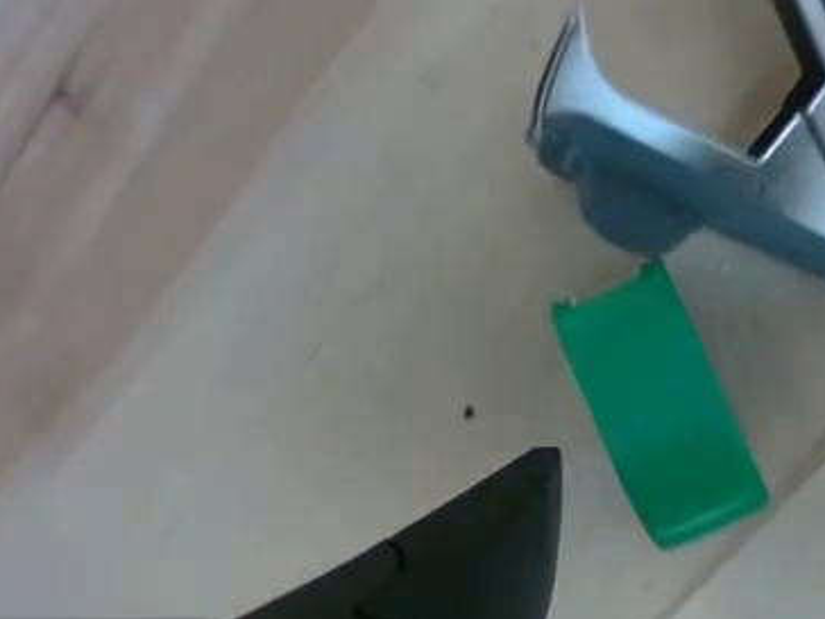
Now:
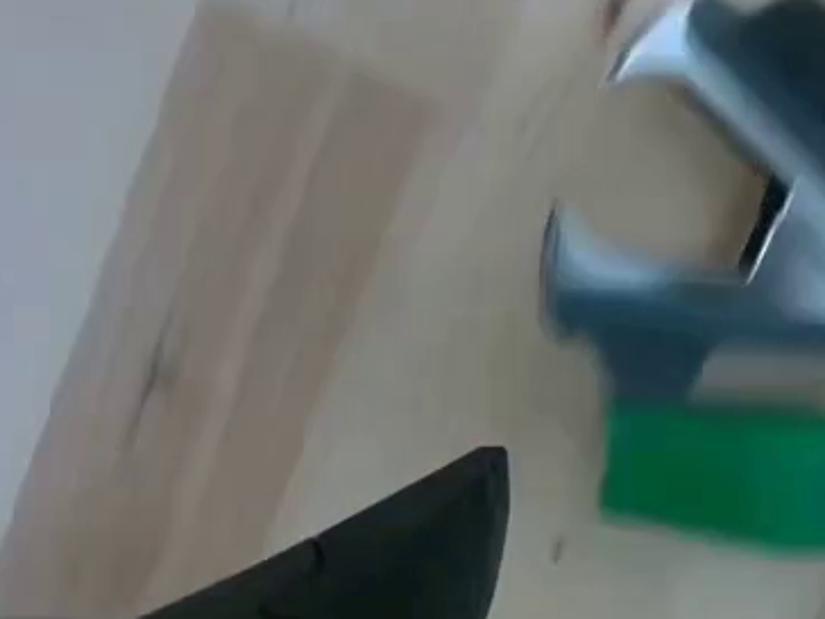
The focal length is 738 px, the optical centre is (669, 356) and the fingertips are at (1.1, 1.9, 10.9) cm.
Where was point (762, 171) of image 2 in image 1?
[804, 54]
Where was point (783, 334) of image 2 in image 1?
[778, 232]
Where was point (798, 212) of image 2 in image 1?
out of view
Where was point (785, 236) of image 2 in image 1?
[807, 131]
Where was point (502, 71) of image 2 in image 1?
out of view
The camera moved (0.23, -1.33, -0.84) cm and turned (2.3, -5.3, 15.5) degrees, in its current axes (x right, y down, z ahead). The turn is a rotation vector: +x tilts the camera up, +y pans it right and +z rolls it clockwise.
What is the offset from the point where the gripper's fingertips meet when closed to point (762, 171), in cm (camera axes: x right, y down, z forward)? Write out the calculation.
Match in image 1: (804, 54)
Lens distortion: small
Corrected for the turn = (804, 54) rotated by (-2.3, 5.3, -15.5) degrees = (790, 49)
Shift in y = 49 - 171 = -122 px
Pixels from centre = 49 - 356 = -307 px
Depth = (focal length * move down - pixels from centre * move ahead) / shift = (738 * (-1.33) - (-307) * (-0.84)) / (-122) = (-981.54 - 257.88) / (-122) = -1239.42 / (-122) = 10.2 cm
Right of the camera = (x - centre x) * depth / focal length = (762 - 669) * 10.2 / 738 = 1.3 cm
Down from the camera = (y - centre y) * depth / focal length = (171 - 356) * 10.2 / 738 = -2.6 cm
From the fingertips = (right, down, depth) - fingertips = (1.3, -2.6, 10.2) - (1.1, 1.9, 10.9) = (0.2, -4.5, -0.7) cm
Would closing now pinch that exact spot? no
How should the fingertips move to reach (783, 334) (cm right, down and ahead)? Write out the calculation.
Match in image 1: (778, 232)
Lens distortion: small
Corrected for the turn = (778, 232) rotated by (-2.3, 5.3, -15.5) degrees = (813, 226)
Shift in y = 226 - 334 = -108 px
Pixels from centre = 226 - 356 = -130 px
Depth = (focal length * move down - pixels from centre * move ahead) / shift = (738 * (-1.33) - (-130) * (-0.84)) / (-108) = (-981.54 - 109.2) / (-108) = -1090.74 / (-108) = 10.1 cm
Right of the camera = (x - centre x) * depth / focal length = (783 - 669) * 10.1 / 738 = 1.6 cm
Down from the camera = (y - centre y) * depth / focal length = (334 - 356) * 10.1 / 738 = -0.3 cm
From the fingertips = (right, down, depth) - fingertips = (1.6, -0.3, 10.1) - (1.1, 1.9, 10.9) = (0.5, -2.2, -0.8) cm
Would closing now pinch that exact spot? no
